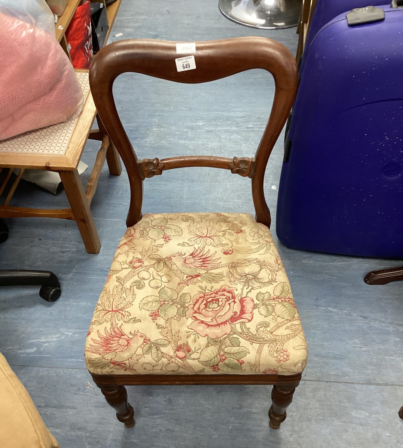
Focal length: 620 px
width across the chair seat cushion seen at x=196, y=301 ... 0.43 m
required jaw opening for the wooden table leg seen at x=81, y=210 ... 0.05 m
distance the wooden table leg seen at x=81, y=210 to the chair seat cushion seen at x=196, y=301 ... 0.60 m
